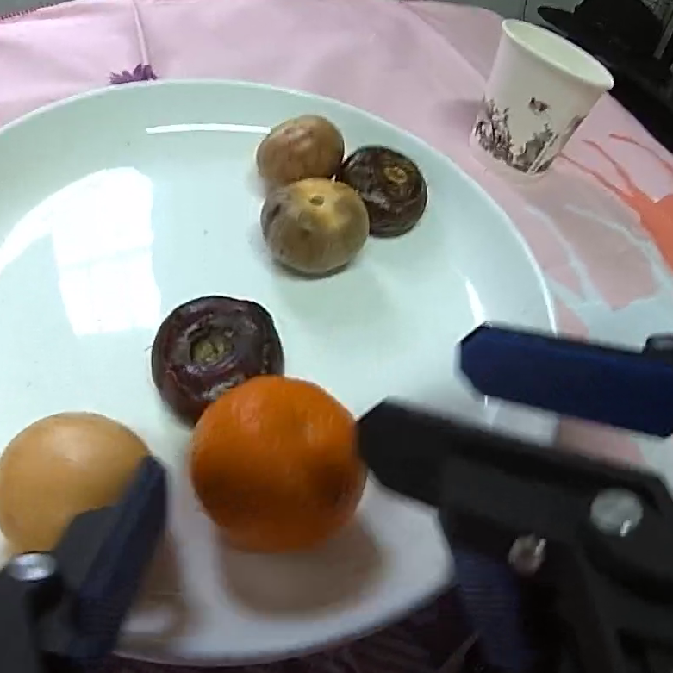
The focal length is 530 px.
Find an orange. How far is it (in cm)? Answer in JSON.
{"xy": [277, 471], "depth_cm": 11.5}
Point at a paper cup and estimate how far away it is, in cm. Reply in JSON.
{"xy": [545, 82], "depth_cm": 23.7}
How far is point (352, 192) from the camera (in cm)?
20.5
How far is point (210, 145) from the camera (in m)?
0.245
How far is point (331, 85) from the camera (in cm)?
31.5
